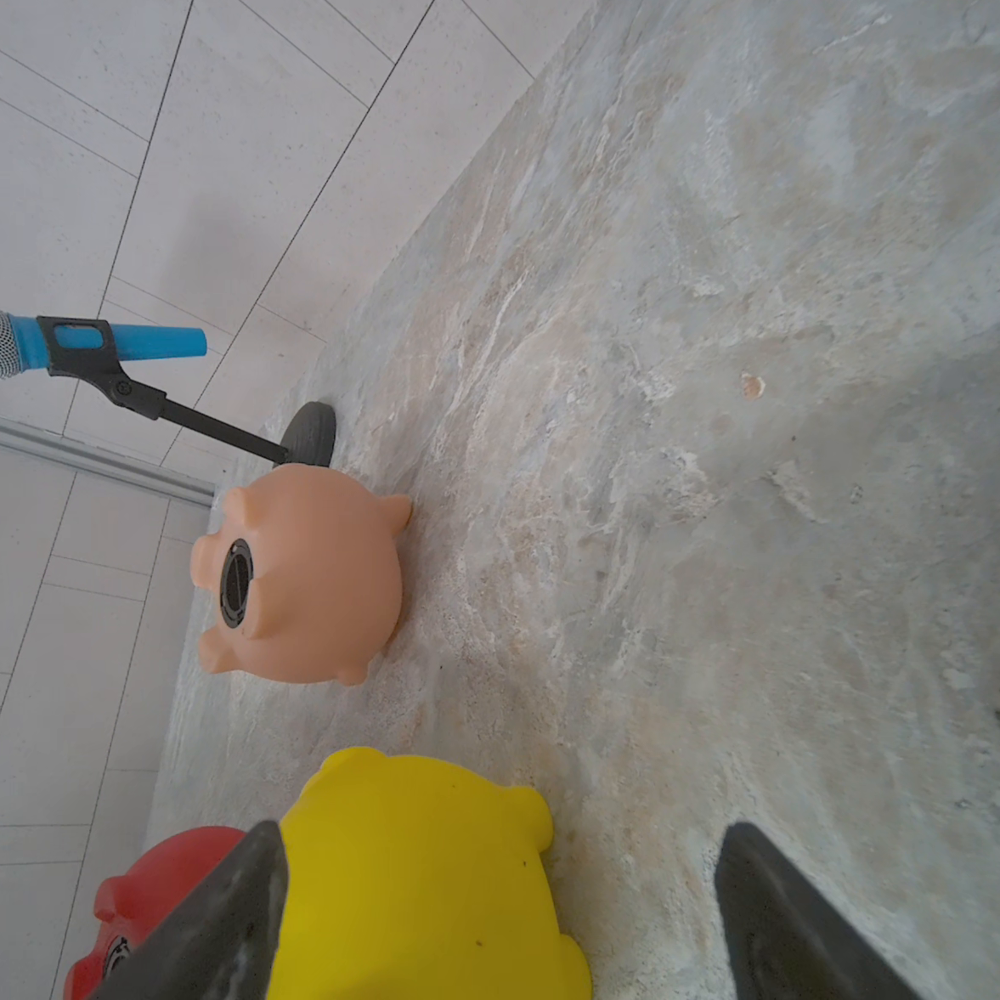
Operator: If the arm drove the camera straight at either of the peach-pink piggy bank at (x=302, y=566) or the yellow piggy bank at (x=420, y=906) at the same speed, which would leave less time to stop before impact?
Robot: the yellow piggy bank
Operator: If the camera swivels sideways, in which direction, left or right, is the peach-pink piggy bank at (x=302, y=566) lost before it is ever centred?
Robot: right
